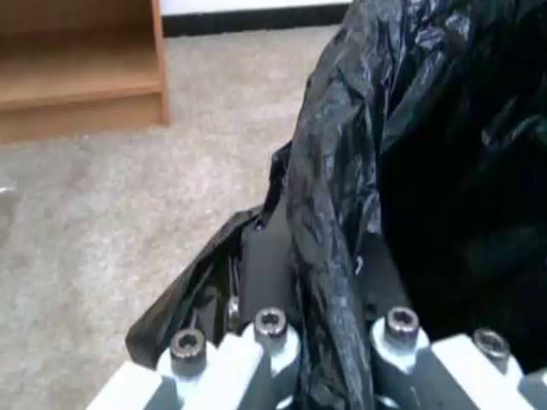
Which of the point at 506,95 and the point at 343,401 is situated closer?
the point at 343,401

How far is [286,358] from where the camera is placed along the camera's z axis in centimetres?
8.9

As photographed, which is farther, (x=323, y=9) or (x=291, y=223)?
(x=323, y=9)

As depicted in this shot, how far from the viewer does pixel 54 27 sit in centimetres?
98.9

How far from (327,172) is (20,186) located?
74.0 centimetres

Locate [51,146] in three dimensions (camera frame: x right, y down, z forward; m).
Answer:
(-0.423, -0.084, 0.781)

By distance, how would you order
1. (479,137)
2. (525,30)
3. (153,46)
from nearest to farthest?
(525,30) → (479,137) → (153,46)

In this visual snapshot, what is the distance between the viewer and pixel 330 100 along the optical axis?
0.12 meters

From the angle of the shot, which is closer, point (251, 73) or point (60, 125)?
point (60, 125)

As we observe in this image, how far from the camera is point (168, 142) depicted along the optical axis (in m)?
0.81

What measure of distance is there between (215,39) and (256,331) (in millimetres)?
1151

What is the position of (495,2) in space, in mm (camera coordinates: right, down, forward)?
(79, -54, 148)

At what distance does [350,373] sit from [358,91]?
0.06 metres

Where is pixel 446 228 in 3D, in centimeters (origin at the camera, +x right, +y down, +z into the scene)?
(8.6, 0.9, 20.5)

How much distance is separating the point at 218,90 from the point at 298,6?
0.41m

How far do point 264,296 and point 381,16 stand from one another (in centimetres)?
7.6

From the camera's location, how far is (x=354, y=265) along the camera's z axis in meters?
0.11

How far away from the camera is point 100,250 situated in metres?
0.61

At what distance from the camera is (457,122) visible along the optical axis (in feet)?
0.57

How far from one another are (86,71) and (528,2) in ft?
2.78

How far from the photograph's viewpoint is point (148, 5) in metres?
1.03

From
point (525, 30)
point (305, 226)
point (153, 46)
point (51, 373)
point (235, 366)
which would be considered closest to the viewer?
point (235, 366)

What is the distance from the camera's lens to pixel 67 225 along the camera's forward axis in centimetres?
63.9
